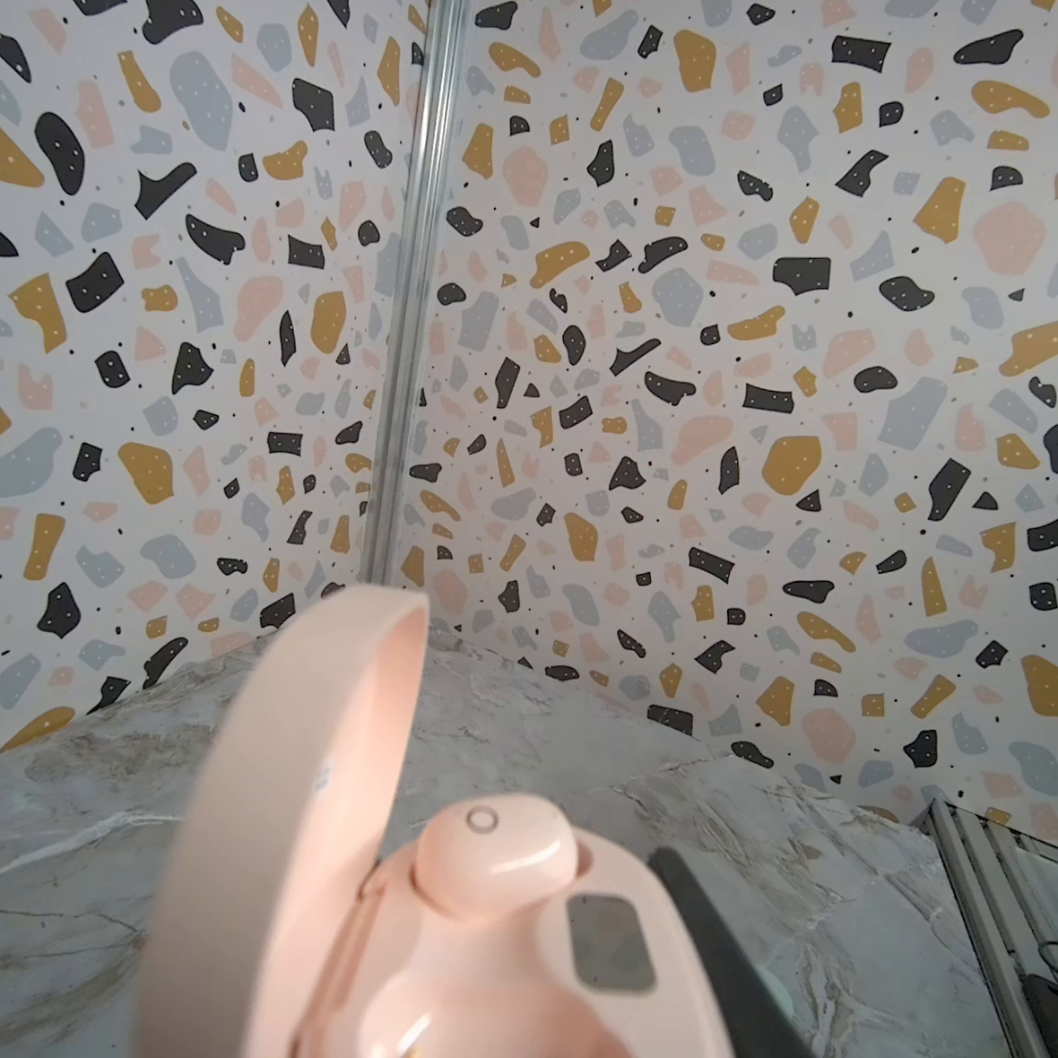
Question: How much does the pink earbud near [499, 854] measure along its longest side?
Answer: 2.2 centimetres

Question: Q: distance between the pink earbud near [499, 854] and the pink charging case near [505, 943]?
Answer: 1.0 centimetres

Question: what is distance of the pink earbud near [499, 854] to the camera
Answer: 7.9 centimetres

Question: Along the viewing direction, how far away is the pink charging case near [505, 943]?
Answer: 7.0 centimetres

